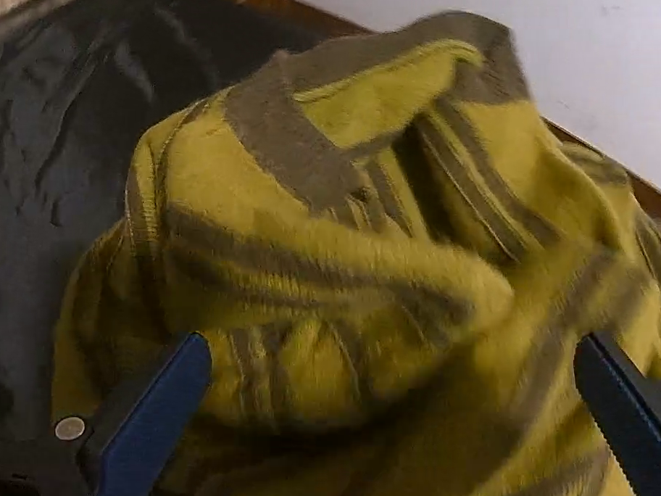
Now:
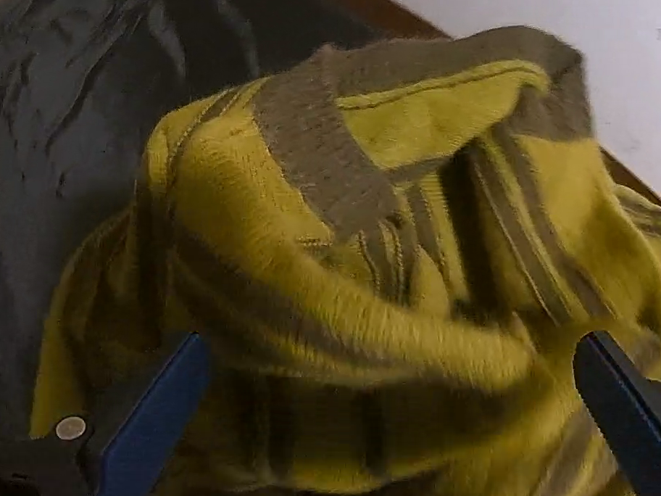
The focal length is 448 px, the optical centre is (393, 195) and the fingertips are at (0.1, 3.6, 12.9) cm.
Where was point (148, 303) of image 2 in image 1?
[152, 304]
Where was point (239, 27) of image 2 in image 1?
[200, 54]
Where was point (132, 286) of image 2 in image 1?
[134, 289]
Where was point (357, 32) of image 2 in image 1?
[308, 41]
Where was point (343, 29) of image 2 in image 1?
[295, 41]
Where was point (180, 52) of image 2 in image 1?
[148, 83]
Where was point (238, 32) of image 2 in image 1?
[200, 58]
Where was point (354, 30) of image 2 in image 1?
[305, 41]
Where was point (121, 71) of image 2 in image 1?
[96, 107]
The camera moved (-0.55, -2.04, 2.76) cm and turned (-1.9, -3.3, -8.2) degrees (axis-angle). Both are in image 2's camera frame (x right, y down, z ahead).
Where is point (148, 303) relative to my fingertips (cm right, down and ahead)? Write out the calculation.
Same point in image 1: (152, 304)
Lens distortion: too large to triangulate
Depth ≈ 13.4 cm
Right of the camera ≈ -8.4 cm
Down from the camera ≈ 3.7 cm
From the fingertips = (right, down, depth) − fingertips = (-8.4, 3.7, 13.4) − (0.1, 3.6, 12.9) = (-8.5, 0.1, 0.5) cm
Would the fingertips close on that exact spot? no
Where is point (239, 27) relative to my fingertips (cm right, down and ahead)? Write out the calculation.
Same point in image 1: (200, 54)
Lens distortion: too large to triangulate
Depth ≈ 30.0 cm
Right of the camera ≈ -11.3 cm
Down from the camera ≈ -12.4 cm
From the fingertips = (right, down, depth) − fingertips = (-11.3, -12.4, 30.0) − (0.1, 3.6, 12.9) = (-11.4, -16.0, 17.1) cm
Would the fingertips close on that exact spot? no
